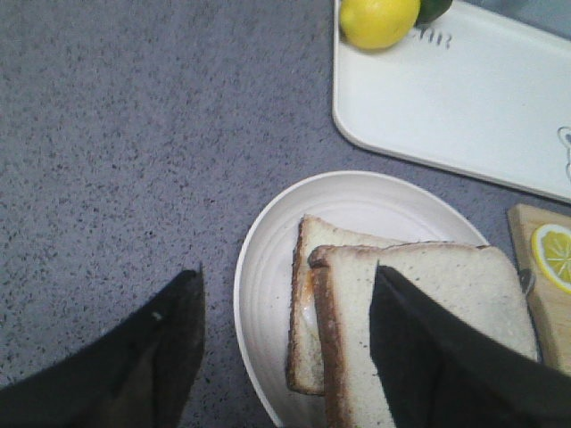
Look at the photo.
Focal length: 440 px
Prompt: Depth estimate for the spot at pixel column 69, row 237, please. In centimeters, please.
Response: 25.6

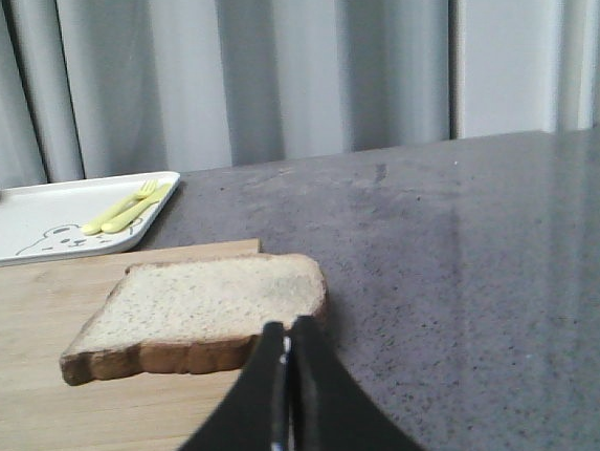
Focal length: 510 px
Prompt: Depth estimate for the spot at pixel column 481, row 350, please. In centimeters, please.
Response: 28.6

